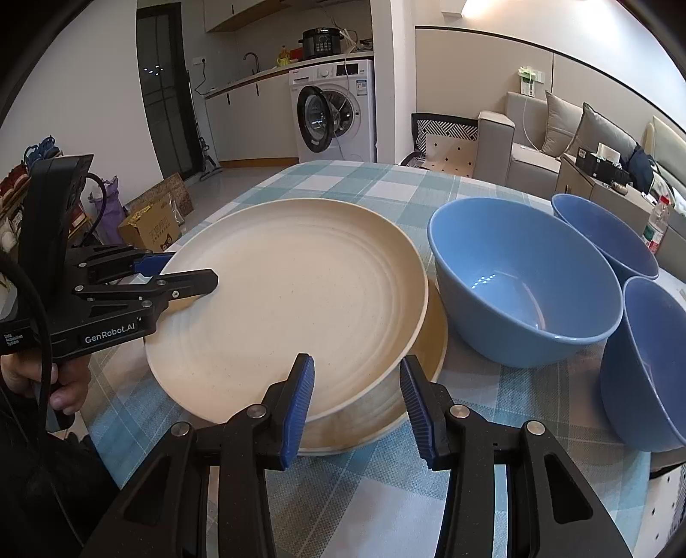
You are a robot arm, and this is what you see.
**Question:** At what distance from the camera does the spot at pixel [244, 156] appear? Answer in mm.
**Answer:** 2110mm, roughly.

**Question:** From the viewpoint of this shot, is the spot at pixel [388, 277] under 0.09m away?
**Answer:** nope

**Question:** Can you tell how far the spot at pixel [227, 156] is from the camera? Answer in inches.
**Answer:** Roughly 86in.

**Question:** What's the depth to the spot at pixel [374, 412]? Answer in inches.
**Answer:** About 6in from the camera.

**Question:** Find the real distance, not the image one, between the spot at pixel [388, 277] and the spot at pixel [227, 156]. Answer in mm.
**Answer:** I get 2784mm.

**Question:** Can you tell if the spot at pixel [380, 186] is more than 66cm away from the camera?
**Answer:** nope

